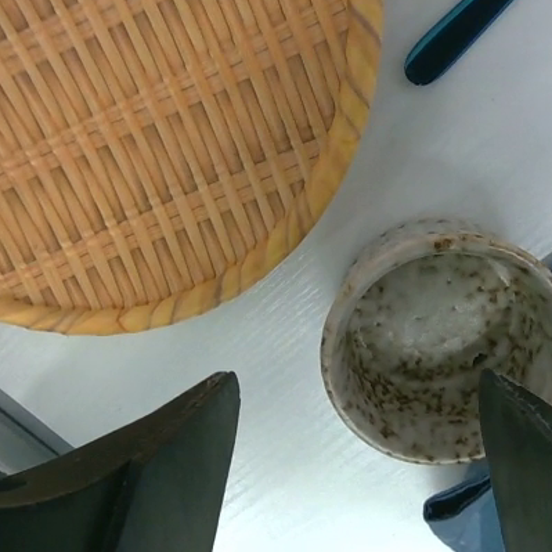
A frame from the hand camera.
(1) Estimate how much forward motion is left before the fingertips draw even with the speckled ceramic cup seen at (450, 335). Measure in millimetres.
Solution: The speckled ceramic cup seen at (450, 335) is 34 millimetres ahead.
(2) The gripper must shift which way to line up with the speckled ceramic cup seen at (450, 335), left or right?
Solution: Confirmed: right.
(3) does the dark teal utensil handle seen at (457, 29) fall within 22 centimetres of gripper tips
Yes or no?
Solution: Yes
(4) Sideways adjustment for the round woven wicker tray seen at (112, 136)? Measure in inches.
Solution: 2.8 inches left.
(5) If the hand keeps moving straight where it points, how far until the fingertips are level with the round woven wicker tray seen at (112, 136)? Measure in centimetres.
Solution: About 5.6 centimetres along the axis.
